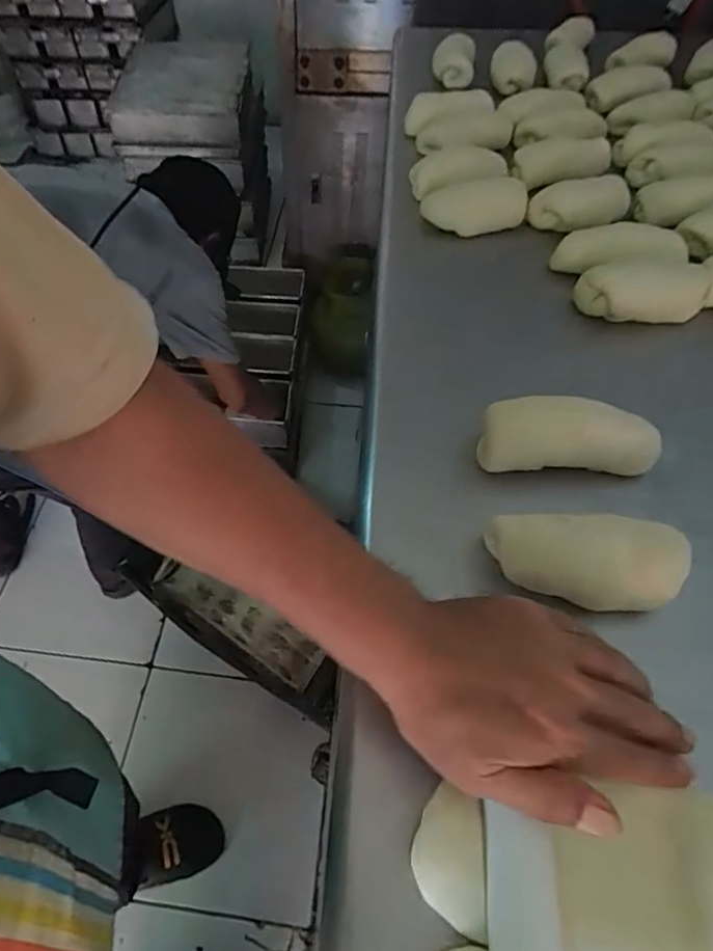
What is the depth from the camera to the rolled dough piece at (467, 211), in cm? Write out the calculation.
Edge pixels: (420, 213), (528, 196)
True span parallel to the image plane ≈ 12.0 cm
Span in the image = √((528 - 420)² + (213 - 196)²) = 109 px
Focal length ≈ 590 px
Depth = focal length × true span / span in the image = 590 × 12.0 / 109 = 65.0 cm
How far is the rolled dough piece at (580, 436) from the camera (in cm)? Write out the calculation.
Edge pixels: (478, 438), (662, 444)
True span parallel to the image plane ≈ 13.8 cm
Span in the image = √((662 - 478)² + (444 - 438)²) = 184 px
Depth = focal length × true span / span in the image = 590 × 13.8 / 184 = 44.2 cm
